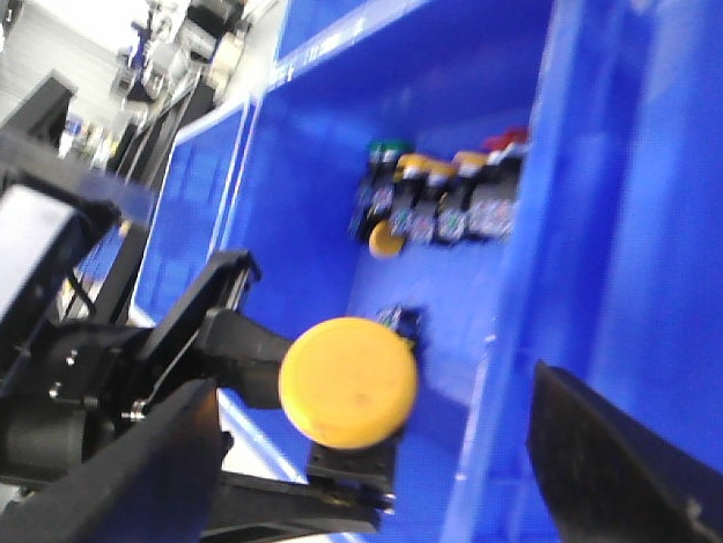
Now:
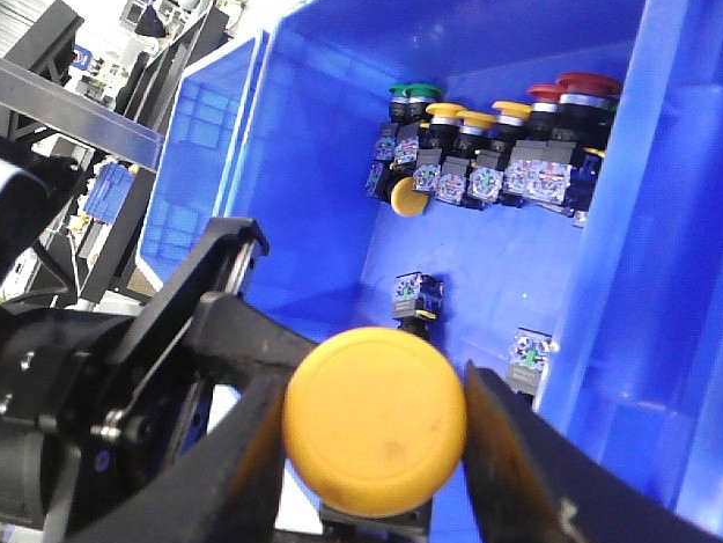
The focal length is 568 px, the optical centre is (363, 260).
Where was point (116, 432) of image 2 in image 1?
[141, 416]
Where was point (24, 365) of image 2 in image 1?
[70, 360]
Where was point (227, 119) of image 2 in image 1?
[217, 177]
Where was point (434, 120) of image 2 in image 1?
[406, 170]
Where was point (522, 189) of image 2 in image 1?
[481, 226]
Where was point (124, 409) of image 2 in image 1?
[147, 398]
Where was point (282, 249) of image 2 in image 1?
[272, 291]
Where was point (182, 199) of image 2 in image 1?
[174, 252]
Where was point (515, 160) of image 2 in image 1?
[475, 201]
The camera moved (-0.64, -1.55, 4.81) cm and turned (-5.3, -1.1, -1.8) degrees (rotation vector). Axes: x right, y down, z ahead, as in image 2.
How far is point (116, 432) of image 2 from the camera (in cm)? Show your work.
In image 1: (141, 416)
Lens distortion: small
Corrected for the turn = (141, 416) rotated by (5.3, 1.1, 1.8) degrees = (154, 353)
Disparity in y = 353 - 432 = -79 px
Pixels from centre = 353 - 260 = 93 px
Depth = (focal length * move down - pixels from centre * move ahead) / disparity = (568 * (-1.55) - 93 * 4.81) / (-79) = (-880.4 - 447.33) / (-79) = -1327.73 / (-79) = 16.8 cm
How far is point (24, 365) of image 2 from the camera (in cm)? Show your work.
In image 1: (70, 360)
Lens distortion: small
Corrected for the turn = (70, 360) rotated by (5.3, 1.1, 1.8) degrees = (85, 297)
Disparity in y = 297 - 365 = -68 px
Pixels from centre = 297 - 260 = 37 px
Depth = (focal length * move down - pixels from centre * move ahead) / disparity = (568 * (-1.55) - 37 * 4.81) / (-68) = (-880.4 - 177.97) / (-68) = -1058.37 / (-68) = 15.6 cm
